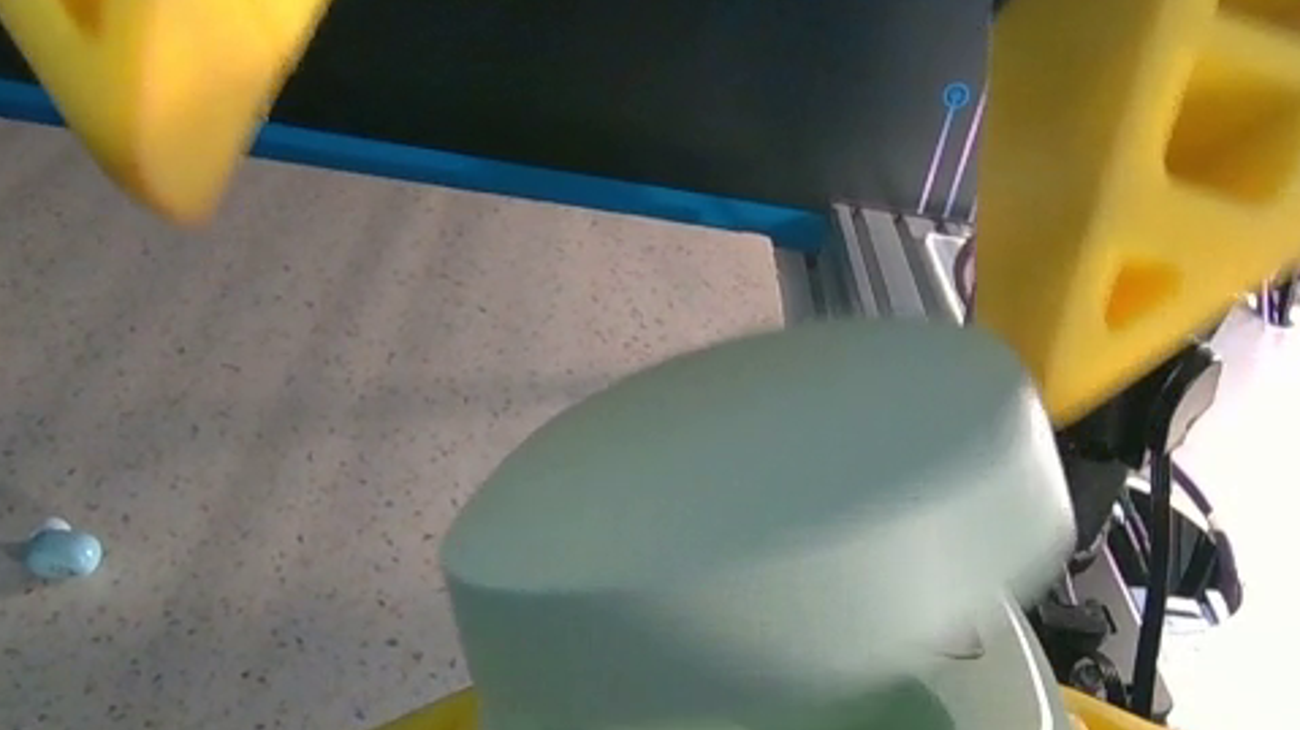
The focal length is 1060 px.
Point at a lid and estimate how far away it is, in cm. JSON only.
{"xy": [750, 530], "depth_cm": 6.1}
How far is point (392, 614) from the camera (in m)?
0.36
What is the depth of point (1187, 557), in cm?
46.2
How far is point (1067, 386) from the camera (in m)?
0.08
